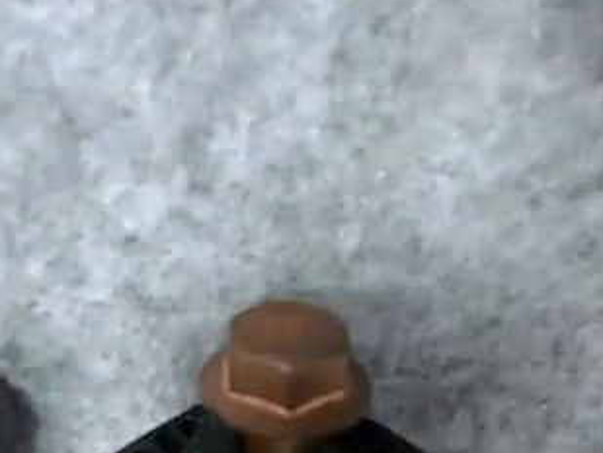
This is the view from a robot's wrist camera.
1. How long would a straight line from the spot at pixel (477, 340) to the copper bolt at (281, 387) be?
Straight line: 34 mm.
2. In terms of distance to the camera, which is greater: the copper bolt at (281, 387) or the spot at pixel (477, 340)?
That would be the spot at pixel (477, 340).
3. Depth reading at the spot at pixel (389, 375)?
That's 125 mm.
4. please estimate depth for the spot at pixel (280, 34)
Roughly 110 mm.
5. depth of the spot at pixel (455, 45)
Maybe 112 mm.
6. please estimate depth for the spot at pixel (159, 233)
Looks like 117 mm.
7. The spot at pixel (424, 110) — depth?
114 mm.
